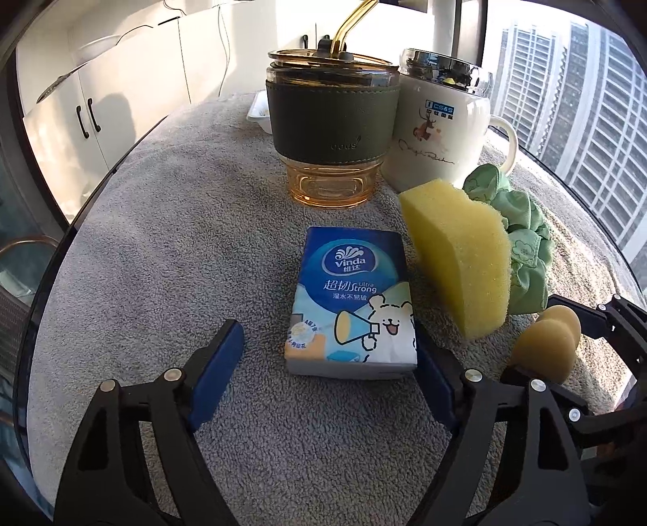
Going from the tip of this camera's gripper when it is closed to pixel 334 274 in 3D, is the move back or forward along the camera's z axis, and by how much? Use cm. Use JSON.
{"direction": "back", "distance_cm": 2.1}

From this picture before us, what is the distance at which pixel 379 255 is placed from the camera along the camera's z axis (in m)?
0.116

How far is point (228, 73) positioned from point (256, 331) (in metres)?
0.733

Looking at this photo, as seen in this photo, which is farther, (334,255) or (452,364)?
(334,255)

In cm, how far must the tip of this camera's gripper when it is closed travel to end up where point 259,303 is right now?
3.5

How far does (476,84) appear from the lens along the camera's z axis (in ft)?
0.389

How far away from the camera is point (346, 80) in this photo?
0.107m

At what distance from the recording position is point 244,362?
10.9 cm

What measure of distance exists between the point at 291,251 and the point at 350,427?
10.6 centimetres

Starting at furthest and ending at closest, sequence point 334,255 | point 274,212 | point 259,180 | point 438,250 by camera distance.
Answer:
point 259,180
point 274,212
point 334,255
point 438,250

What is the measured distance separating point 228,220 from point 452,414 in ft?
0.584

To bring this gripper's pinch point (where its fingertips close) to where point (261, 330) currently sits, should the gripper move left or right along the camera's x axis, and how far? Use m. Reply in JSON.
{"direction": "left", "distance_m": 0.030}

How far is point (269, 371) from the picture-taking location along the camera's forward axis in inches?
4.20

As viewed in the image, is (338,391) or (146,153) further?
(146,153)

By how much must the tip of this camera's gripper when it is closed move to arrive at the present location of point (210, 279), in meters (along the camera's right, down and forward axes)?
(-0.067, -0.022, 0.010)

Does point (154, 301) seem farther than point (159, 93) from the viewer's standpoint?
No

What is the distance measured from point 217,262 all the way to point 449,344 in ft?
0.473

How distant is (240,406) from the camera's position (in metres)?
0.095

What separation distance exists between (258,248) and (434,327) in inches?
4.56

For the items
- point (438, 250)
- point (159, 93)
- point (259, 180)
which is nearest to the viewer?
point (438, 250)

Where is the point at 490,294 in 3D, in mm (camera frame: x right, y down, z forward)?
(66, 14, 80)

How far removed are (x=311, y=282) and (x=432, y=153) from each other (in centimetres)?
13.2

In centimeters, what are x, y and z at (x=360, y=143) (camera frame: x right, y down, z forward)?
(2.4, -6.9, 13.8)

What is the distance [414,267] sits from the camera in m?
0.145

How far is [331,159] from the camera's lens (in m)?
0.144

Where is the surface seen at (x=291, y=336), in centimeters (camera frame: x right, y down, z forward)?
(-1.2, 3.0, 9.2)

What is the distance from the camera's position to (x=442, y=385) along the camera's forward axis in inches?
2.71
